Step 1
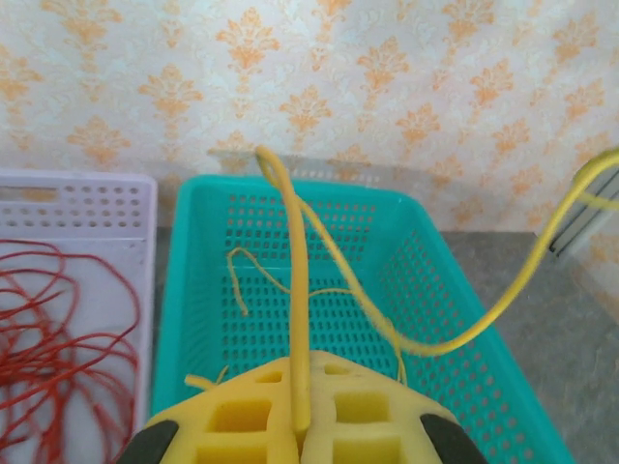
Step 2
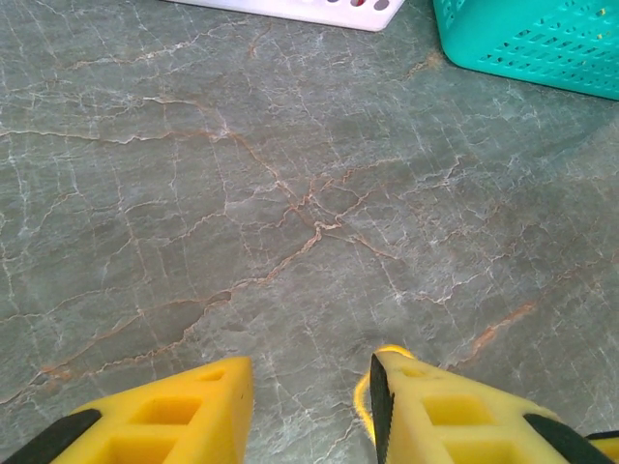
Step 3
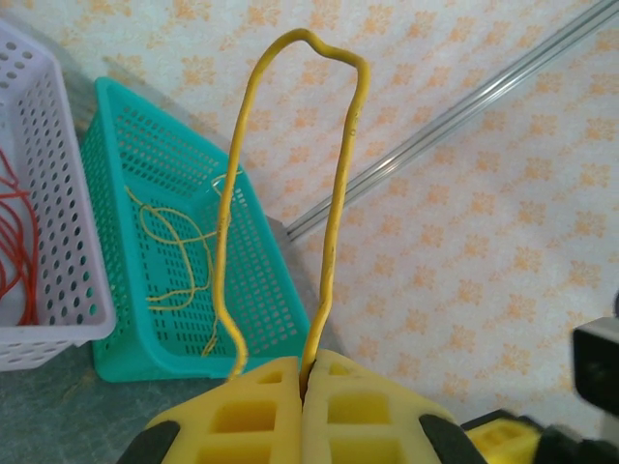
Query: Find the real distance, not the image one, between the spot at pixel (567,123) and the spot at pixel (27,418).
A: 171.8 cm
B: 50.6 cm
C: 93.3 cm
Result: C
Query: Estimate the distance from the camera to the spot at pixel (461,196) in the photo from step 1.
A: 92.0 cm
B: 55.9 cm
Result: B
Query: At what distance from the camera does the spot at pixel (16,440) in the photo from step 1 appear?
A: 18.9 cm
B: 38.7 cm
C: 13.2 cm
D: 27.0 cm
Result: D
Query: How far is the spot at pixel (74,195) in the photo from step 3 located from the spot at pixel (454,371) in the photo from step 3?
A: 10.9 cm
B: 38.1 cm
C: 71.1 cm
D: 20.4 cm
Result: C
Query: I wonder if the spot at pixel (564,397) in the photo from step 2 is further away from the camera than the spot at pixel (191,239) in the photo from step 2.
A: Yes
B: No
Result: A
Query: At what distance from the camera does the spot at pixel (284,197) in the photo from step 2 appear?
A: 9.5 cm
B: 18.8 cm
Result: B
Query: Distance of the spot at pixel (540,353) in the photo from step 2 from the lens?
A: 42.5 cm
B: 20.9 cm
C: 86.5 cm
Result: B
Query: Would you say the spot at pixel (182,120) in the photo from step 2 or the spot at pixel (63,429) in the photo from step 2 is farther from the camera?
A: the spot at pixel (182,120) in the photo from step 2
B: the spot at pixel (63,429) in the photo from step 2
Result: A
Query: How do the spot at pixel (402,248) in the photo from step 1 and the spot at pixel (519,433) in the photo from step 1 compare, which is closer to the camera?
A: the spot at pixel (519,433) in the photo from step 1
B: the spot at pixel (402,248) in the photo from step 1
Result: A
